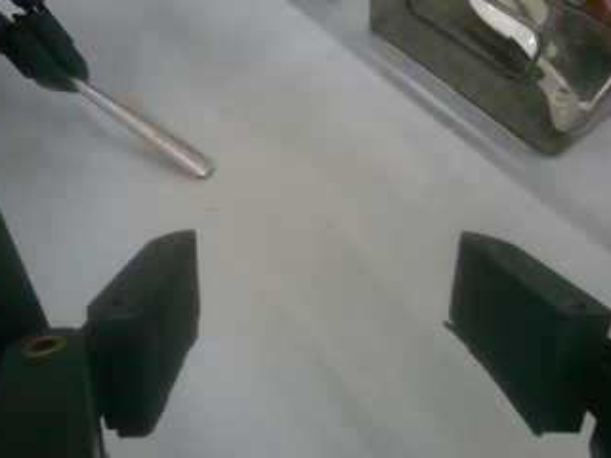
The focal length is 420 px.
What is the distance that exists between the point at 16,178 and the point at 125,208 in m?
0.079

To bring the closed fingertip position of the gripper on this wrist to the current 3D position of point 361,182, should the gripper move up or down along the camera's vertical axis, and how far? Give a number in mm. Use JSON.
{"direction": "up", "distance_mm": 32}

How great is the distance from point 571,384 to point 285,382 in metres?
0.133

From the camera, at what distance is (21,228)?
0.228m

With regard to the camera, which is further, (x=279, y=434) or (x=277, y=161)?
(x=277, y=161)

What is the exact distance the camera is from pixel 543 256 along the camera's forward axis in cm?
20.5

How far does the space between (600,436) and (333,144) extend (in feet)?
0.648

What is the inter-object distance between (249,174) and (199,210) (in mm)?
35

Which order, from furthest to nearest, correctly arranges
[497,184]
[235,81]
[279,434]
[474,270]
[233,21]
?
1. [233,21]
2. [235,81]
3. [497,184]
4. [279,434]
5. [474,270]

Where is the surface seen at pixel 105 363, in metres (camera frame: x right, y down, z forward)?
(-0.033, 0.022, 0.066)

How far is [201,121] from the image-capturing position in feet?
0.842

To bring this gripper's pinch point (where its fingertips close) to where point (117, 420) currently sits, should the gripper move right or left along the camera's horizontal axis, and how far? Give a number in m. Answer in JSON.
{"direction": "left", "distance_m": 0.036}

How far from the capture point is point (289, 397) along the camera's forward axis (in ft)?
0.595

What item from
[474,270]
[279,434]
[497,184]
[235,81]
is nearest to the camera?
[474,270]

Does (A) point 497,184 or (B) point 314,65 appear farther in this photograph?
(B) point 314,65

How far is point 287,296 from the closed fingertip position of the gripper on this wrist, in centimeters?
9.4

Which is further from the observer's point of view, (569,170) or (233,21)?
(233,21)

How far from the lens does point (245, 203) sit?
0.746ft

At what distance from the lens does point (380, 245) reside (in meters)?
0.212

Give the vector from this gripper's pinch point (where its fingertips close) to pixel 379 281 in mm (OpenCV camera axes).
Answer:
(32, 19, 91)

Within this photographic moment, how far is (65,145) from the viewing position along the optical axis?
254 millimetres

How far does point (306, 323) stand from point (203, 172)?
0.105 m

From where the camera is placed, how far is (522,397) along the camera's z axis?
0.078m

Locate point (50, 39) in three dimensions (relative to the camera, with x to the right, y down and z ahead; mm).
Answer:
(-137, -102, 216)

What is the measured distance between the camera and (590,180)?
22.2cm

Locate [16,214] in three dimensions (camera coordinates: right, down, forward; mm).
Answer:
(-168, -8, 233)

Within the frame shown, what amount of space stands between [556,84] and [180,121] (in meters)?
0.204
